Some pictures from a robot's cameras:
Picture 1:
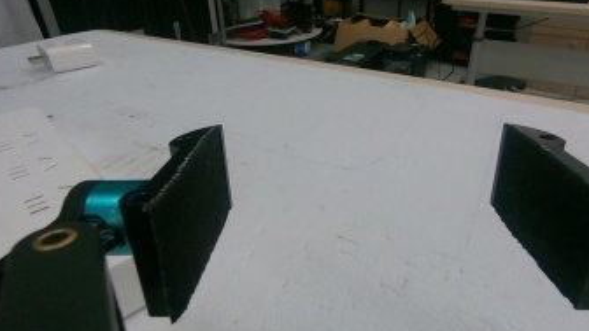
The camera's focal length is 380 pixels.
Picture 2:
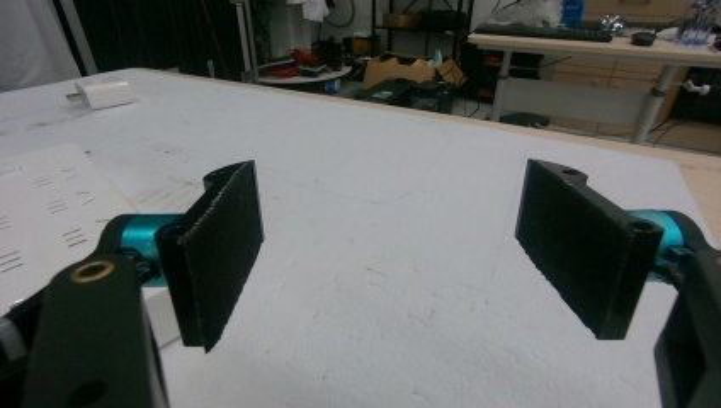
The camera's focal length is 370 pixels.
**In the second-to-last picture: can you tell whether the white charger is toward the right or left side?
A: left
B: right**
A

